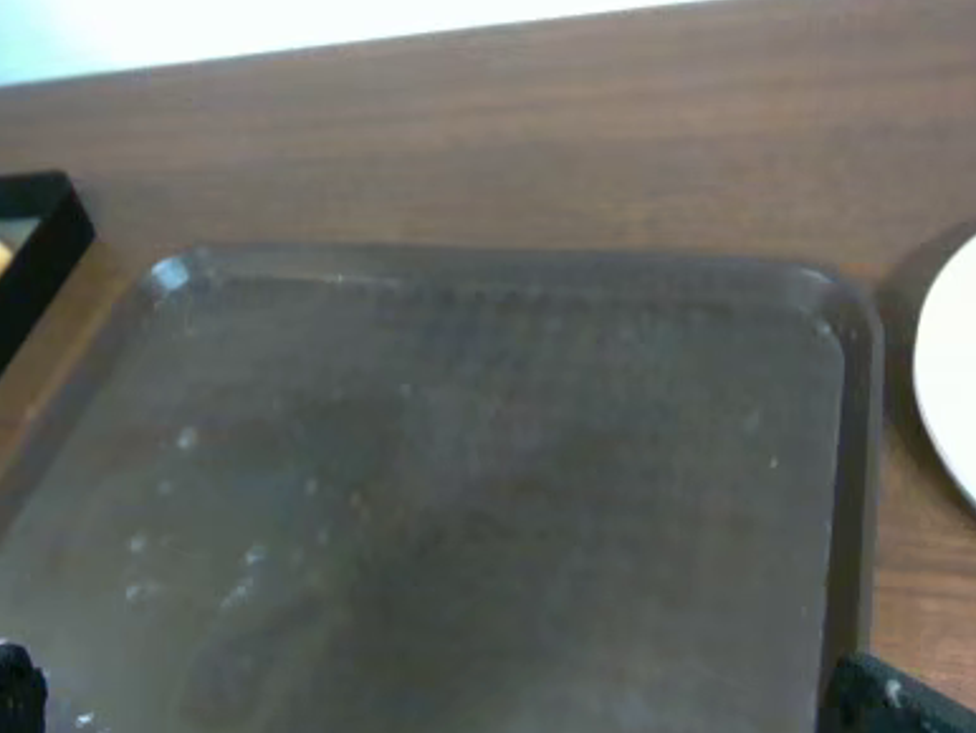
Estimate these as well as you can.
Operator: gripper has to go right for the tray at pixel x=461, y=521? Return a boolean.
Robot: true
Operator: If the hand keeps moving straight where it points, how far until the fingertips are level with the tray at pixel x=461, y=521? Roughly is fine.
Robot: It's 23 centimetres.
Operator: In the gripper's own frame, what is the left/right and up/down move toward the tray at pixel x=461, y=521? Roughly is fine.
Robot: The gripper should go 1 centimetre right and 13 centimetres down.
